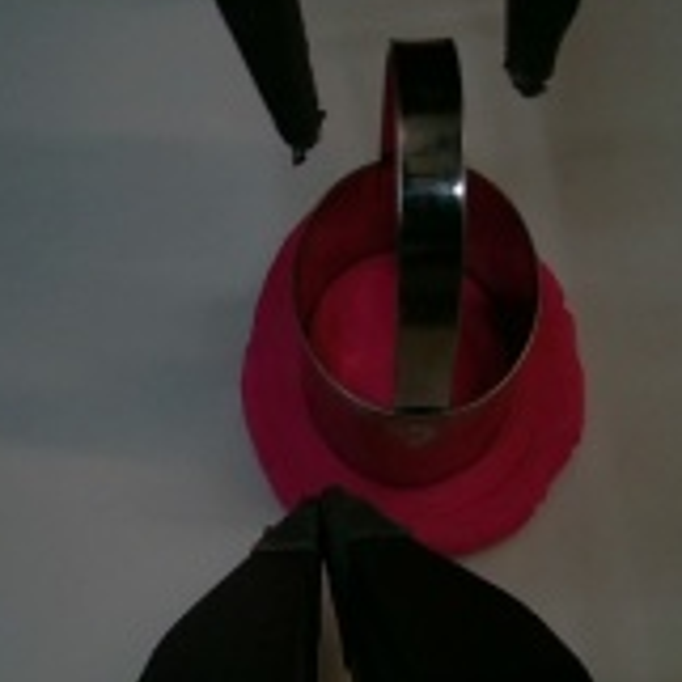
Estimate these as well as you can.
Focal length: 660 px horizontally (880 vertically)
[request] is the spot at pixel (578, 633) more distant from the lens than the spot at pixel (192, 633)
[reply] yes
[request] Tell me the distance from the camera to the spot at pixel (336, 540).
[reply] 12.1 cm
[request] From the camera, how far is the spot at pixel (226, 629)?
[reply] 8.6 cm
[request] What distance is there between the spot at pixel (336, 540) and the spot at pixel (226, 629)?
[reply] 3.8 cm
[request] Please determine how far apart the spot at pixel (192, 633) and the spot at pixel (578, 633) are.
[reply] 12.2 cm
